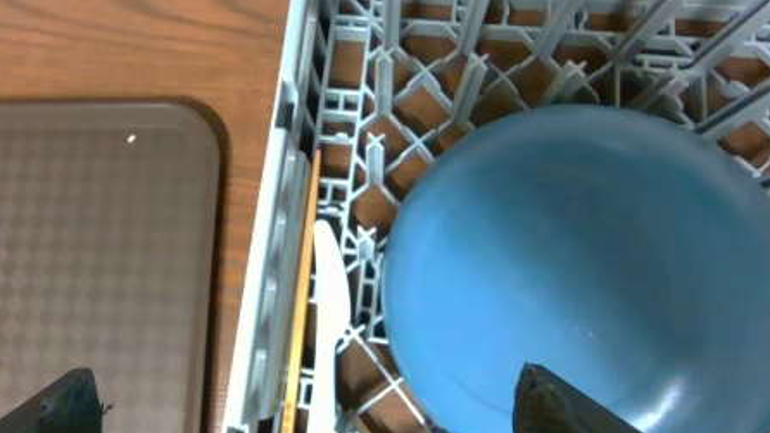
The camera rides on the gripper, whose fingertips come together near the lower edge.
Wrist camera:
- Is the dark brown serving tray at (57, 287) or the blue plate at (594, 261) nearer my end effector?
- The blue plate.
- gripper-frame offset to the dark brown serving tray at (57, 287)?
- 18.5 cm to the left / 14.8 cm down / 27.1 cm forward.
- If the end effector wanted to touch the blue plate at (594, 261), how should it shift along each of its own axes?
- 12.1 cm to the right / 4.9 cm down / 13.8 cm forward.
